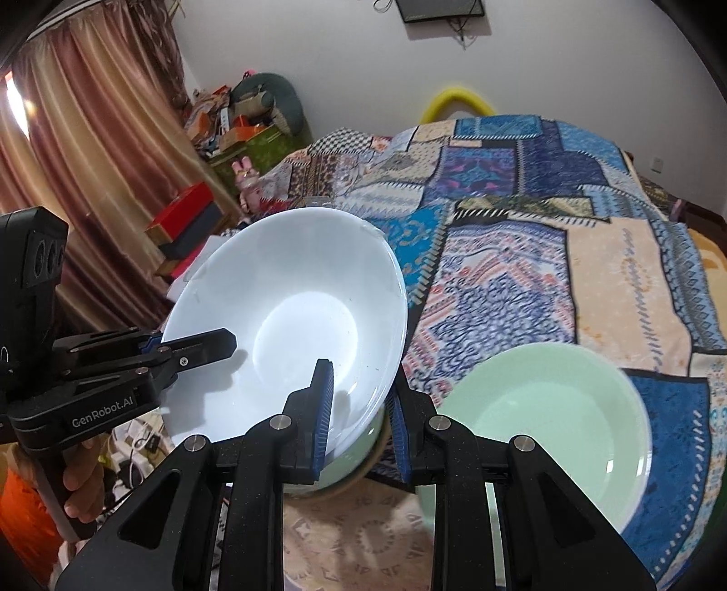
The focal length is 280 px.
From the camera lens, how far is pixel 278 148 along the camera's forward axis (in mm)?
1402

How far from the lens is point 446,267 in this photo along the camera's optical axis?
0.326 metres

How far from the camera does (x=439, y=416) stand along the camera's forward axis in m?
0.077

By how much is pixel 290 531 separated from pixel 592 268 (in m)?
0.417

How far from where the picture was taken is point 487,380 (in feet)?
0.645

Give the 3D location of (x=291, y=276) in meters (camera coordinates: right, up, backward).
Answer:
(-0.040, 0.016, -0.175)

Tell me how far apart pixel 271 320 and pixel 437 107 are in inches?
58.97

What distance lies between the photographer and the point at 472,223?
348 mm

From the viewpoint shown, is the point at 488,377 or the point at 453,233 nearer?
the point at 488,377

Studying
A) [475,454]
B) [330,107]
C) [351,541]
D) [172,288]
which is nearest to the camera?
[475,454]

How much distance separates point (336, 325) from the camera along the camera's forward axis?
0.516 ft

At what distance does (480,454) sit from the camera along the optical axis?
2.61 inches

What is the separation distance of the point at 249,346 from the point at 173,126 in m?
1.827

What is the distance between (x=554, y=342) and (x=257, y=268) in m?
0.252

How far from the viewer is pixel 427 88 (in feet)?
3.643

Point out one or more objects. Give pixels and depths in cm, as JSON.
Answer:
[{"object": "yellow arch", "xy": [456, 102], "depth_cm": 110.0}]

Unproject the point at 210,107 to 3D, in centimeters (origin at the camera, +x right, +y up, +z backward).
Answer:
(-90.7, 122.7, -128.0)

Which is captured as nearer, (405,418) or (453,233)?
(405,418)
